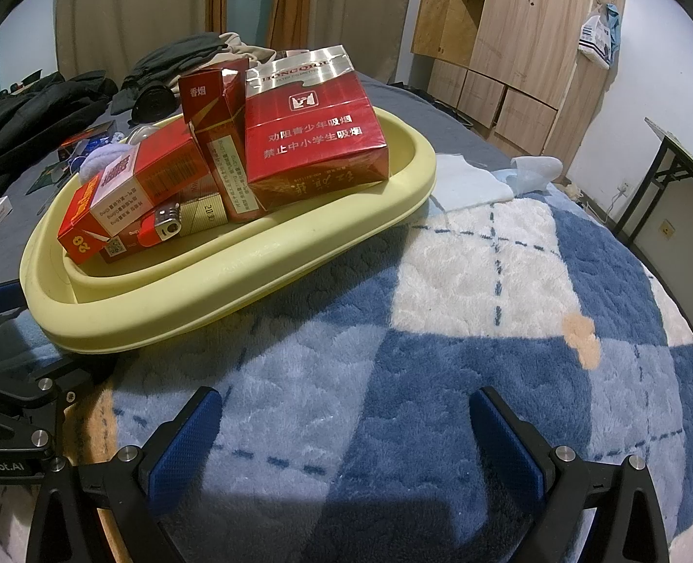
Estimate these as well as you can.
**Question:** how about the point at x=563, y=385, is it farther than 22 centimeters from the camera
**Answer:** No.

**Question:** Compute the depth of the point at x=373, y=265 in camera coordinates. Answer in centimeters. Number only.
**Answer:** 14.8

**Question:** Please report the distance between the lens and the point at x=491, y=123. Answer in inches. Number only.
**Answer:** 61.1

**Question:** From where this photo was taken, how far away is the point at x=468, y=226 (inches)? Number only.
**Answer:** 6.7

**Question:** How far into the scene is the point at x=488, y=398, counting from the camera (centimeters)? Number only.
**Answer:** 9.3

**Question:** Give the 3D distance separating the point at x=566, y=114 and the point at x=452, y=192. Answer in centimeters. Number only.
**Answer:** 170.4

